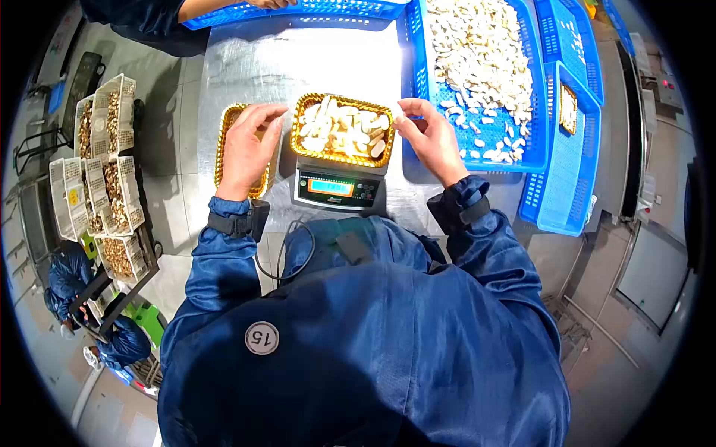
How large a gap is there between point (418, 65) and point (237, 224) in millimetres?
531

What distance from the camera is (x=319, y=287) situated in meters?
0.201

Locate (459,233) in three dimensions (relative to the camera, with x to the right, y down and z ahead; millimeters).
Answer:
(166, 28, 327)

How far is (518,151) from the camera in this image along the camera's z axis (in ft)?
1.813

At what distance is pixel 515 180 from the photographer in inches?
23.74

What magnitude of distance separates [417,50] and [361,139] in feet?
1.000

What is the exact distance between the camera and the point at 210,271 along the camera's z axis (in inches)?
10.89

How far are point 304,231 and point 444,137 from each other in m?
0.327

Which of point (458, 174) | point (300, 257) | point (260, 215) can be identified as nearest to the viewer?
point (458, 174)

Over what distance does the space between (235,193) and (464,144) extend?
1.821 ft

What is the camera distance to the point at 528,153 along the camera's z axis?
0.543 m

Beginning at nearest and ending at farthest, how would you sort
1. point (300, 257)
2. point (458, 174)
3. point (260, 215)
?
point (458, 174), point (260, 215), point (300, 257)

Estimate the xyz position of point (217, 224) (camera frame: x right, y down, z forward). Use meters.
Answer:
(-0.193, 0.012, 0.291)

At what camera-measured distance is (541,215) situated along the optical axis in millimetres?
528

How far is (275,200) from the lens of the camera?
54.8 cm

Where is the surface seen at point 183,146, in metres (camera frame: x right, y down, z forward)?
(-1.059, -0.438, 1.109)

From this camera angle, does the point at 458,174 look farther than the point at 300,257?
No

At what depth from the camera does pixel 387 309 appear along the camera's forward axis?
0.168 metres

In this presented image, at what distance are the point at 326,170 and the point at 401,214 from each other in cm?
24.1

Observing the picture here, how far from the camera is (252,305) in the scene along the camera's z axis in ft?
0.601

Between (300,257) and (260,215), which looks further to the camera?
(300,257)

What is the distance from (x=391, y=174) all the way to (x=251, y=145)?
368mm
